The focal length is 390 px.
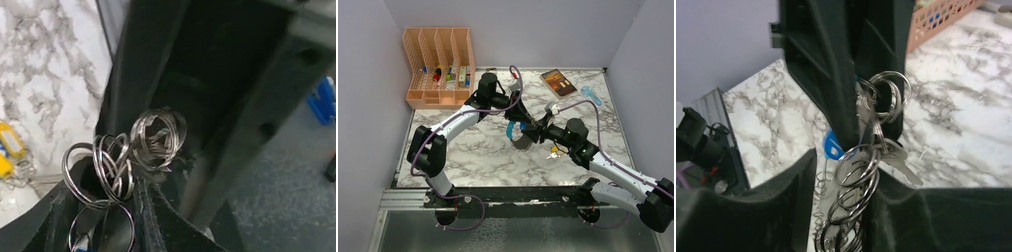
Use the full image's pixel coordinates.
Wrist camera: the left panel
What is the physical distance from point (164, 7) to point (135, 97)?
0.037 m

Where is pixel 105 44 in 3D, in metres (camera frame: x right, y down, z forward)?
(-0.097, -0.125, 0.589)

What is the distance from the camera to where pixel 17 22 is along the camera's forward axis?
1.692 feet

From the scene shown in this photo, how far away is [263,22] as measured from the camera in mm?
141

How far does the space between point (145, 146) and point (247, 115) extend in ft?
0.137

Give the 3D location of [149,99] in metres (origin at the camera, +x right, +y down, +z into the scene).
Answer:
(-0.008, -0.011, 0.157)

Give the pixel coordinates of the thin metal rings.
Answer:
(100, 236)

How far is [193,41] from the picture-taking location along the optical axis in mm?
148

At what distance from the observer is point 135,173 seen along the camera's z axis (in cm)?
15.9

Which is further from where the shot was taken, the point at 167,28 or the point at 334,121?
the point at 334,121

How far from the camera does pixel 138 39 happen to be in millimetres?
143

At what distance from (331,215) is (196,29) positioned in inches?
23.71

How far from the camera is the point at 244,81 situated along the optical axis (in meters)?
0.153

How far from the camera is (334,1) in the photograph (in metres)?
2.570

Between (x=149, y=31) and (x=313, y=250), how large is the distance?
0.545 m

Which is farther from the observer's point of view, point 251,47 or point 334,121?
point 334,121

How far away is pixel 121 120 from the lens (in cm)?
15.9

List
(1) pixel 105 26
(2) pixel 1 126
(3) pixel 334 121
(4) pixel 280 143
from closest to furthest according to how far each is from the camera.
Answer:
1. (2) pixel 1 126
2. (1) pixel 105 26
3. (4) pixel 280 143
4. (3) pixel 334 121
